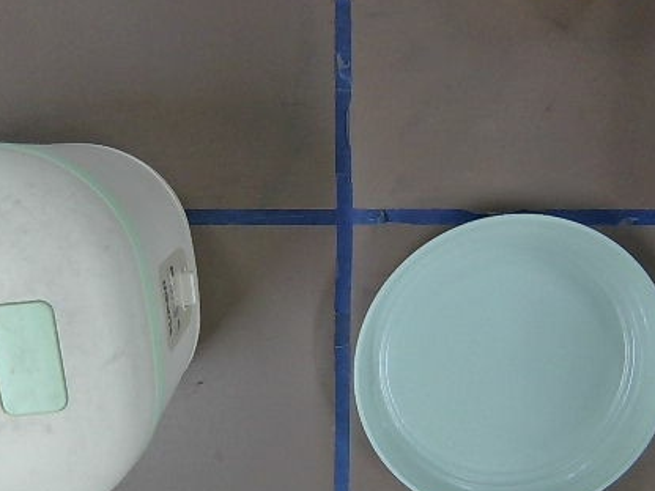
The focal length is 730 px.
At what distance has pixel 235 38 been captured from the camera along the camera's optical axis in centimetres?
44.3

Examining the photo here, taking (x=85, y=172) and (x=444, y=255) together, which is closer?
(x=85, y=172)

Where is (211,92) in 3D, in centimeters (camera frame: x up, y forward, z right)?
(9.3, 44.8, -7.0)

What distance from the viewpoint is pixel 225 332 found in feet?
1.550

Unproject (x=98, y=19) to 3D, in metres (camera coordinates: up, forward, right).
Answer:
(0.134, 0.442, -0.136)

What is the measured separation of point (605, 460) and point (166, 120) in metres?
0.356

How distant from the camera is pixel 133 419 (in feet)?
0.989

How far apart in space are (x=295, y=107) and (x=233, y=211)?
0.075m

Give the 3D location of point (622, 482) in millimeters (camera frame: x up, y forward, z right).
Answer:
(-162, 485, 202)

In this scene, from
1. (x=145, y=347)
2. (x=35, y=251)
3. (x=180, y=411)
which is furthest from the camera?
(x=180, y=411)

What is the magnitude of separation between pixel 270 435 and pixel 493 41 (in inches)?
11.37

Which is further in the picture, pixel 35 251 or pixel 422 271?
pixel 422 271

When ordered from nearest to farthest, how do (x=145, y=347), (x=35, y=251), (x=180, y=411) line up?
(x=35, y=251), (x=145, y=347), (x=180, y=411)

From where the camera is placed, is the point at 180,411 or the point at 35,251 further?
the point at 180,411

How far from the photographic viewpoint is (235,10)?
1.444ft

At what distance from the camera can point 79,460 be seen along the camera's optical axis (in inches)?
11.66

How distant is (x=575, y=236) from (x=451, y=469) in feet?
0.565

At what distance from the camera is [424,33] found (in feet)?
1.444

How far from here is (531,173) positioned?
45.3 cm

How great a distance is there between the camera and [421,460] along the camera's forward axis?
47.0cm

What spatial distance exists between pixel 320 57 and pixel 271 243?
0.117m

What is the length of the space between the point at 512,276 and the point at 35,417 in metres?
0.290

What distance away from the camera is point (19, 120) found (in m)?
0.452
